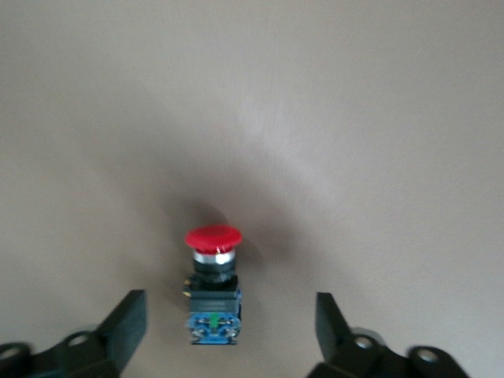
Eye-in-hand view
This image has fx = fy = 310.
How far is it from the fingertips to the red cap @ (219, 238)? No need to be exact. Write numbers in words.
Answer: Five centimetres
